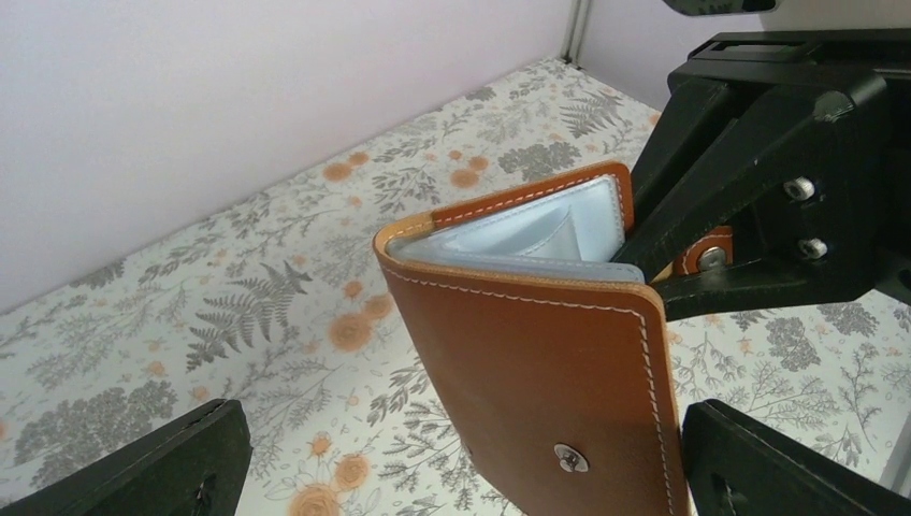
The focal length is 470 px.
Figure out whether the leather located at 541,349 lies left or right of the hand. Tell me briefly. Easy: right.
For the gripper to line up with the leather located at 541,349, what vertical move in the tool frame is needed? Answer in a sentence. Go 0.011 meters up.
How far forward, along the gripper's axis, is the leather located at 541,349 from the tips of the jaws? Tell me briefly. Around 0.010 meters forward.
